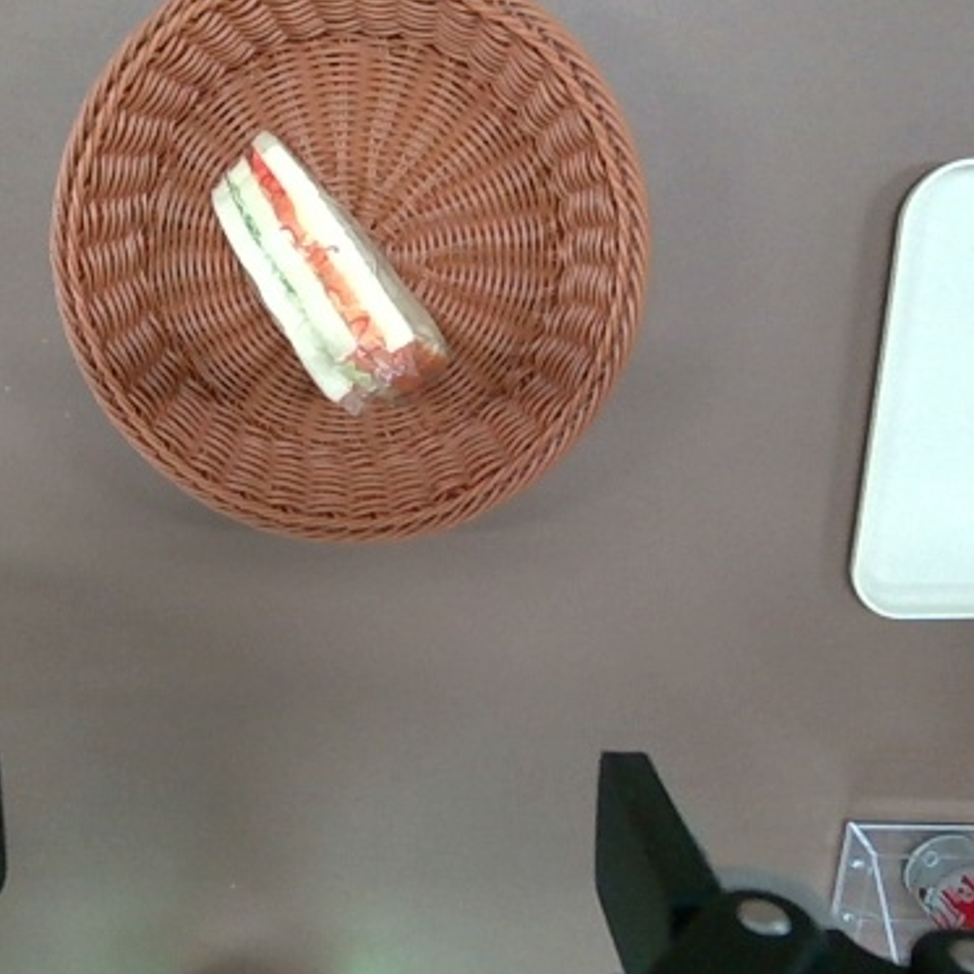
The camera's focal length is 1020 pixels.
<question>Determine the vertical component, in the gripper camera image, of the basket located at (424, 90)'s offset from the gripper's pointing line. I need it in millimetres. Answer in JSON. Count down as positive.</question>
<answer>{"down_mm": -170}</answer>
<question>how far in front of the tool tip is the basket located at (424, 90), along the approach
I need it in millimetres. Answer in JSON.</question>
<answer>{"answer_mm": 382}</answer>
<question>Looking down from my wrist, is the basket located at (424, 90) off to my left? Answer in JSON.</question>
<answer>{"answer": false}</answer>
